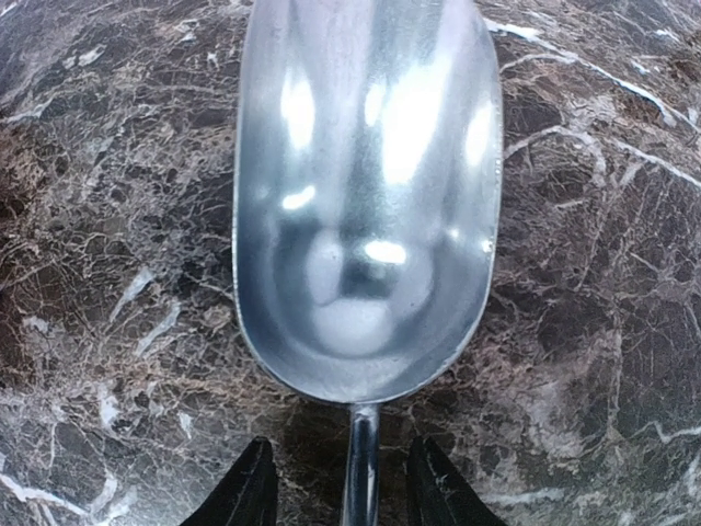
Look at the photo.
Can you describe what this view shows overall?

A shiny metal scoop lies on a dark brown, marble-patterned surface with white veins. Its handle points toward the bottom of the photo, where two black gripper fingers sit on either side of it. Bright light reflects off the inside of the scoop.

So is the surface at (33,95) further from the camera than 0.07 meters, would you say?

yes

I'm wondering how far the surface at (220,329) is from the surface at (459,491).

About 0.082 meters, straight-line.

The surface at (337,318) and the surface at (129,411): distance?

That's roughly 0.077 meters.

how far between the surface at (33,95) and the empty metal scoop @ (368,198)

approx 0.184 meters

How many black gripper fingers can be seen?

There are two black gripper fingers in view.

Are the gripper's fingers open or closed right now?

Open, with a gap between them.

